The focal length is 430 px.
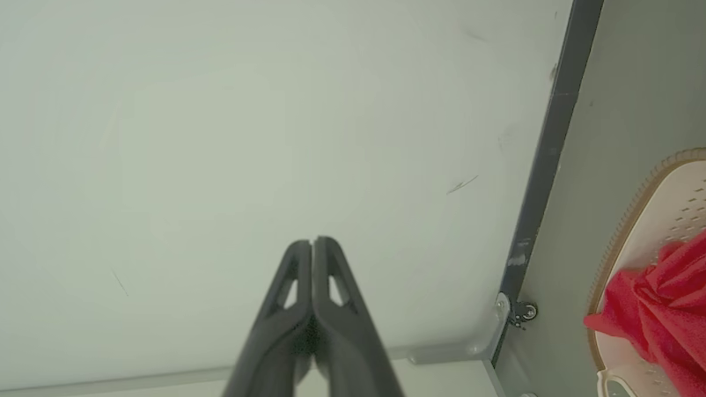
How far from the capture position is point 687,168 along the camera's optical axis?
15.88 inches

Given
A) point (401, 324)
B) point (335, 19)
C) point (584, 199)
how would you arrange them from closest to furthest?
point (335, 19)
point (584, 199)
point (401, 324)

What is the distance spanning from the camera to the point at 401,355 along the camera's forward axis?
1.02 m

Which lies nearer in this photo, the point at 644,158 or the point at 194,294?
the point at 644,158

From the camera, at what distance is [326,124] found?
69.1 cm

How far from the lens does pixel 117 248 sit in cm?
72.9

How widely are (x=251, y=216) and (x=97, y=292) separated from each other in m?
0.35

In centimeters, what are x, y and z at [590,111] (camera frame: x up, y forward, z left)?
(13.3, 73.3, -36.4)

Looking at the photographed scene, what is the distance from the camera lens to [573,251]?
0.80 m

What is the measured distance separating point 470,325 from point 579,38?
63.2 centimetres

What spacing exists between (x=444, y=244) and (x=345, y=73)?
40.3cm

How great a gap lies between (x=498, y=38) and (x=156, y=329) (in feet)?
2.70

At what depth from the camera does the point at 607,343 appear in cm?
52.1

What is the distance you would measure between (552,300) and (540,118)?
0.35 m

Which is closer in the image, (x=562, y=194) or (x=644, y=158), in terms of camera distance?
(x=644, y=158)

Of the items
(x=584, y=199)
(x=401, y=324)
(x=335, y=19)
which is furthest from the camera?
(x=401, y=324)

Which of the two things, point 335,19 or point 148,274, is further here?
point 148,274

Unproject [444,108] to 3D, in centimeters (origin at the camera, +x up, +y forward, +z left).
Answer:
(13.9, 72.0, -14.1)

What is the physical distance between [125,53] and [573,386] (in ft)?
3.09

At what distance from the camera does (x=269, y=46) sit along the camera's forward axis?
23.99 inches

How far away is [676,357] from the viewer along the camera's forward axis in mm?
424

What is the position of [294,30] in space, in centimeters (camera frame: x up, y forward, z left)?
(22.9, 60.7, 8.0)

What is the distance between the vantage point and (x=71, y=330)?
31.96 inches
